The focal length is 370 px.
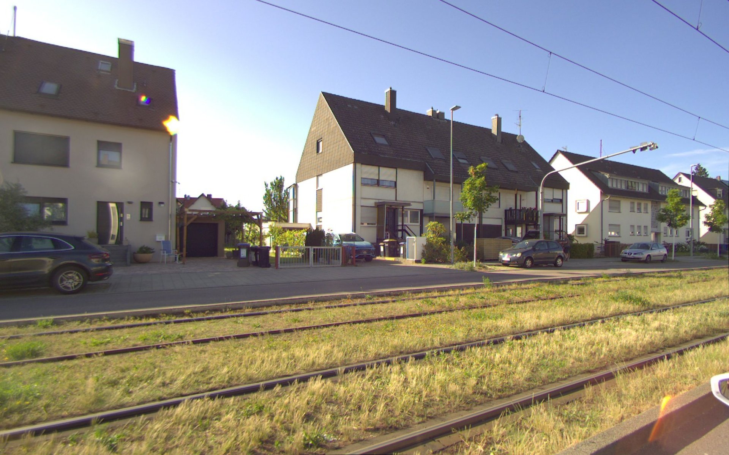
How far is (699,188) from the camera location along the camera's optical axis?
2226 inches

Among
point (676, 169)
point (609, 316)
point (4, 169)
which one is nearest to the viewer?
point (609, 316)

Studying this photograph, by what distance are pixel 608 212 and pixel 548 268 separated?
30.4 metres

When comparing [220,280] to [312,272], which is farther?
[312,272]

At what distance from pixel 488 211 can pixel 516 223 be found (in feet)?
12.9

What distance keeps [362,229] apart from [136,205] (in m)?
13.3

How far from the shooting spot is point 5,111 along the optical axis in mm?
16228

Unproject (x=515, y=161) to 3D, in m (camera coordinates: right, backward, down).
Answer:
(14.01, -35.35, -6.27)

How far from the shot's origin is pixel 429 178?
28.6 m

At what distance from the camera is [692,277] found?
13.3 metres

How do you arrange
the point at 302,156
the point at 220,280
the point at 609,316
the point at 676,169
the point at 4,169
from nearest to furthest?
the point at 609,316, the point at 220,280, the point at 4,169, the point at 302,156, the point at 676,169

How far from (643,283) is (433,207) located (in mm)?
17085

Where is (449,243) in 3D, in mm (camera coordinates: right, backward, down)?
(4702, -21415, 735)

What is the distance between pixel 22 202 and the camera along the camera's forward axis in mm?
13694

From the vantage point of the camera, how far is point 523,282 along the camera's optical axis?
11.6m

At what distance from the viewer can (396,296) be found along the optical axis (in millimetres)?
8586

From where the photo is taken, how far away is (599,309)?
735 centimetres

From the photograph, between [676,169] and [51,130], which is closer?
[51,130]

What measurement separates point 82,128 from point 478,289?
19091 mm

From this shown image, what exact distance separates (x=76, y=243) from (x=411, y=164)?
21.3 metres

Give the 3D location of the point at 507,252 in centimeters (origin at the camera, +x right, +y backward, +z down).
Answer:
(738, -1963, 111)

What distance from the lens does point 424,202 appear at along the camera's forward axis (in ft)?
92.3

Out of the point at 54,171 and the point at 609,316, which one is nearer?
the point at 609,316
